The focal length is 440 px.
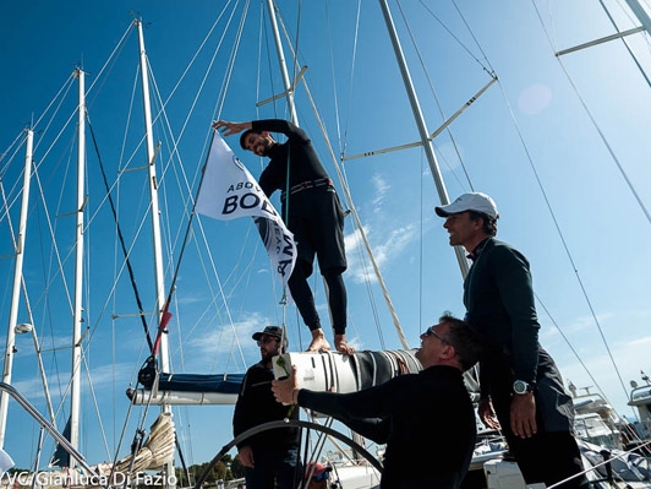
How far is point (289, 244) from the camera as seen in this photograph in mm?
2962

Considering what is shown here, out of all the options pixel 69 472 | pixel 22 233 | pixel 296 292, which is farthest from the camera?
pixel 22 233

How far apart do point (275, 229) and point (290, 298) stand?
0.59 metres

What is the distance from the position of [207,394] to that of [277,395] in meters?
4.03

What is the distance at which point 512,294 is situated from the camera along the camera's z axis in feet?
7.16

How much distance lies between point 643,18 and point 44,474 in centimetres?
1224

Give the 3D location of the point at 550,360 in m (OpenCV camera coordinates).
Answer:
(1.14, 0.59, 2.26)

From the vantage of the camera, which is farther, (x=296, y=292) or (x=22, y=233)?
(x=22, y=233)

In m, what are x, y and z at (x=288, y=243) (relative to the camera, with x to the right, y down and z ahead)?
(-0.25, -0.01, 2.97)

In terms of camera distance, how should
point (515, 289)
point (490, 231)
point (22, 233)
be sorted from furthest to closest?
point (22, 233)
point (490, 231)
point (515, 289)

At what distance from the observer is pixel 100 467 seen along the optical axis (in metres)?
8.41

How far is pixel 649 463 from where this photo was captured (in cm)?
526

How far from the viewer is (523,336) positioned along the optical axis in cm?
207

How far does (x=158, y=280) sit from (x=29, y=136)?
1218cm

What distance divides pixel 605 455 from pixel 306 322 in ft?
8.43

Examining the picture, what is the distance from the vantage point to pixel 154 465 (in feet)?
26.2

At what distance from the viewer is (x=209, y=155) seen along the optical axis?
3.34 meters

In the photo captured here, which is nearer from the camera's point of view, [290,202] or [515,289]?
[515,289]

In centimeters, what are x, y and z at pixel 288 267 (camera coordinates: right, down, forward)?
(-25, 15, 294)

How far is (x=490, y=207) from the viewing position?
8.95 ft

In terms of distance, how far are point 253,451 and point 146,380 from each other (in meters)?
2.33

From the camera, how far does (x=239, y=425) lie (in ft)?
11.0

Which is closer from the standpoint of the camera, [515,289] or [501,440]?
[515,289]
